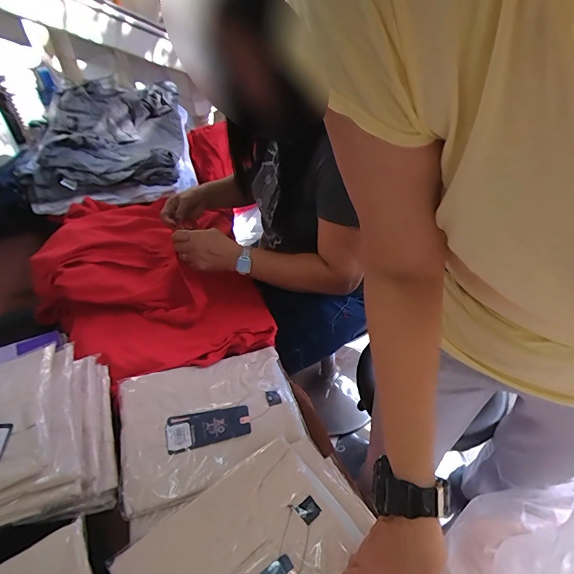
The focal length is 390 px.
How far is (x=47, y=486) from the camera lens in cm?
44.4

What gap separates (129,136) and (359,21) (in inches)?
45.20

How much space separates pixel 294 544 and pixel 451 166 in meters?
0.433

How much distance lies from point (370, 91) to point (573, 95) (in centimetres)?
9.5

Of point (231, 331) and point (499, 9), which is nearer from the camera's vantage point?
point (499, 9)

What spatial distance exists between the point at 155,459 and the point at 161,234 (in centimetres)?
55.2

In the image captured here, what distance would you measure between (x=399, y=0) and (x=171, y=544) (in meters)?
0.571

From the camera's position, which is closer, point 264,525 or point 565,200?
point 565,200

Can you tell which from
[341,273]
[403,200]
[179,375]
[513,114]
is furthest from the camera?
[341,273]

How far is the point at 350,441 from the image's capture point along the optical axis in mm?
1226

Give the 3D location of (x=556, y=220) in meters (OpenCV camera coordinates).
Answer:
(0.157, -0.039, 0.223)

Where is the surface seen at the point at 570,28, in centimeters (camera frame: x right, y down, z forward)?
(11.8, -10.8, 16.1)

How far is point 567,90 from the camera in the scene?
177 millimetres

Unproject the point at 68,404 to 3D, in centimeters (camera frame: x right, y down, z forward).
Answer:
(-29.1, 15.6, 51.3)

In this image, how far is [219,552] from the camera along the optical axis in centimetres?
45.1

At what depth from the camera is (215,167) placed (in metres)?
1.249

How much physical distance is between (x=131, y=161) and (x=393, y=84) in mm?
973

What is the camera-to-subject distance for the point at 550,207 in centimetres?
22.0

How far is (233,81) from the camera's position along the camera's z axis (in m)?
0.720

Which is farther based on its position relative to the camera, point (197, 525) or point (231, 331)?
point (231, 331)

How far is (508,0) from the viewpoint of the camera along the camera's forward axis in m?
0.167

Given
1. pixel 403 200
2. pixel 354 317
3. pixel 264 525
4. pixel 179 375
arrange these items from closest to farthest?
1. pixel 403 200
2. pixel 264 525
3. pixel 179 375
4. pixel 354 317

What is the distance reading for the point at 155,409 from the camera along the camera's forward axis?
0.583 m
